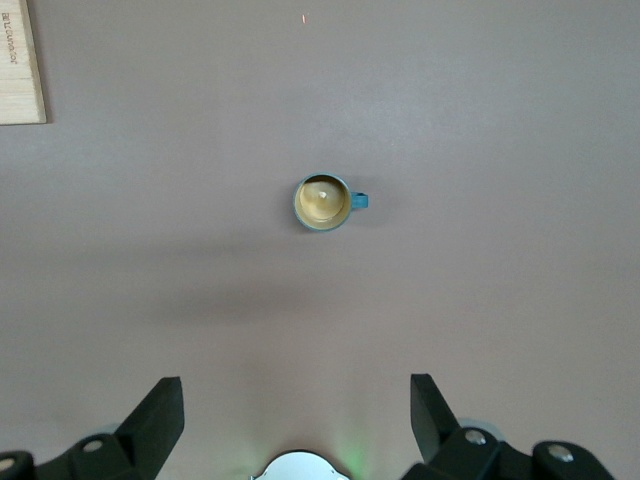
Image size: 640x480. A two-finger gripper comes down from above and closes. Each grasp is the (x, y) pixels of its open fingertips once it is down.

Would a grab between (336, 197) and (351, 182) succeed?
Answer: Yes

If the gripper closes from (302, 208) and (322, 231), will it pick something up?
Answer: No

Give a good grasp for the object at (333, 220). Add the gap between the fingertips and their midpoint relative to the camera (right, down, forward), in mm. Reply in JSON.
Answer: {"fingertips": [[332, 201], [353, 223]], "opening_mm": 50, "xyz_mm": [32, -46, 618]}

